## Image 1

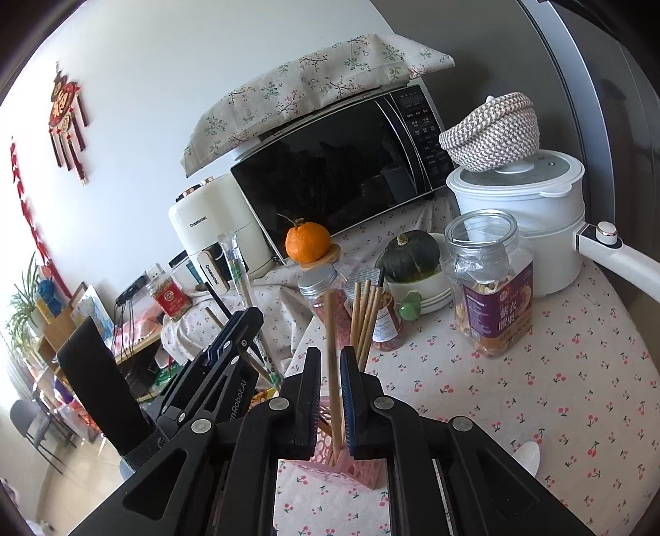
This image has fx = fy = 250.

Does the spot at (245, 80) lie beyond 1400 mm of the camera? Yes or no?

No

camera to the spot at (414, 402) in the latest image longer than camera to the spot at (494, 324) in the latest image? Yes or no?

Yes

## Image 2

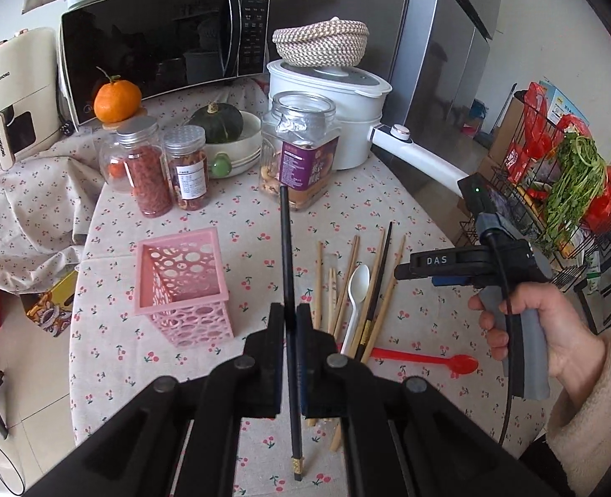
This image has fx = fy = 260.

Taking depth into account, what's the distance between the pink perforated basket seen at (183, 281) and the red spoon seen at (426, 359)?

Around 286 mm.

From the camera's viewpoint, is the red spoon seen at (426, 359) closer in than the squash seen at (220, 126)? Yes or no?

Yes

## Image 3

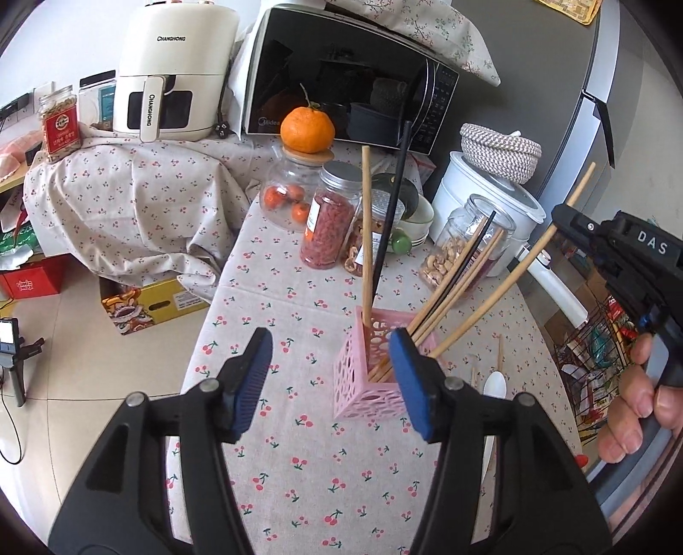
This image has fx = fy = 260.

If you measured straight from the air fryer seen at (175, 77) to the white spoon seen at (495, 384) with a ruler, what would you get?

Best guess: 697 mm.

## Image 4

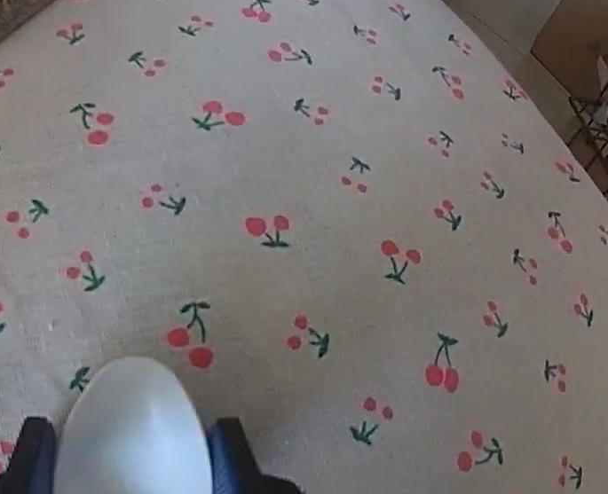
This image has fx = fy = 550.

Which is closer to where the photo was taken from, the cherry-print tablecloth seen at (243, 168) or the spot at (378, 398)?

The spot at (378, 398) is the nearer one.

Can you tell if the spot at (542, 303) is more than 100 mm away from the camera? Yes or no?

Yes

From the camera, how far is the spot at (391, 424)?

It's about 143 mm away.

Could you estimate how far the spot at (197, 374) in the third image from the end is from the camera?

Somewhere near 222 mm.

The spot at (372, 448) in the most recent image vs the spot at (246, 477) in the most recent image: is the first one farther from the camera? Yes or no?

Yes

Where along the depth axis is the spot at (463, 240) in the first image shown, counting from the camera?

Looks like 236 mm.

